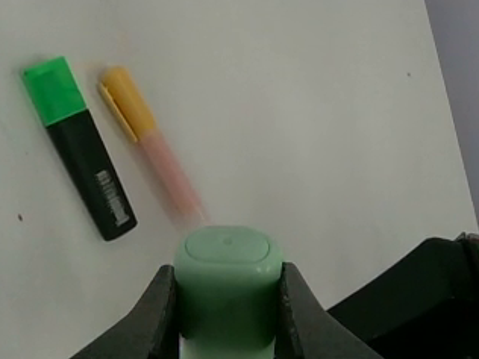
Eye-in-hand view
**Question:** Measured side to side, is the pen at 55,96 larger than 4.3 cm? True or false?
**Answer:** False.

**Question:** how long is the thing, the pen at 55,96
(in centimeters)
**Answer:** Approx. 10 cm.

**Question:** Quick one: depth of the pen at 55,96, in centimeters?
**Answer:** Approx. 32 cm.

